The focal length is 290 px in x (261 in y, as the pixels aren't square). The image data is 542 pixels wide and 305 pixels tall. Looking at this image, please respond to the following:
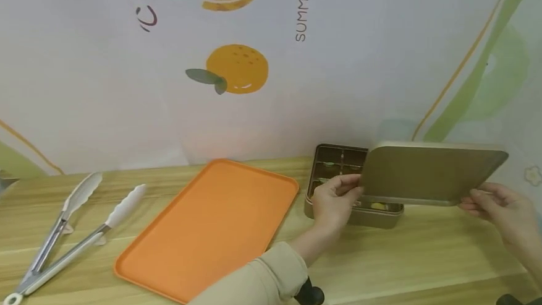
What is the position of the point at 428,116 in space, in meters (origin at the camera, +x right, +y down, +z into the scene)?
(0.343, -0.087, 0.595)

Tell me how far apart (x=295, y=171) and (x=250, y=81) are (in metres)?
0.252

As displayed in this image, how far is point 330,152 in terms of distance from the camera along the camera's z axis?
637 mm

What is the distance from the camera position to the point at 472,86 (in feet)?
1.748

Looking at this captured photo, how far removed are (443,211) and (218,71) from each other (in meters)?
0.525

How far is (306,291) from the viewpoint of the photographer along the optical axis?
389mm

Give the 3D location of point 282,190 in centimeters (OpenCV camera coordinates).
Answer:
(2.4, 8.7, 60.4)

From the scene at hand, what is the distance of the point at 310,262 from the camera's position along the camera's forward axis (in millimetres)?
376

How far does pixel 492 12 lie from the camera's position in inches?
16.20

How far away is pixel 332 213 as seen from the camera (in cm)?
41.0

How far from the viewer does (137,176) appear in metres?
0.662

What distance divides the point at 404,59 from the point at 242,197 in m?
0.445

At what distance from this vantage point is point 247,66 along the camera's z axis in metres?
0.468

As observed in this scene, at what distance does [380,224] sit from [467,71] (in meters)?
0.365

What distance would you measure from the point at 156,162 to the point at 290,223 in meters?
0.323

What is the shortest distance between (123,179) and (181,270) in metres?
0.279

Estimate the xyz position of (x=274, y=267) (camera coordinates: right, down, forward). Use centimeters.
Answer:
(0.5, 15.1, 35.2)

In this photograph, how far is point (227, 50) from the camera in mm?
443
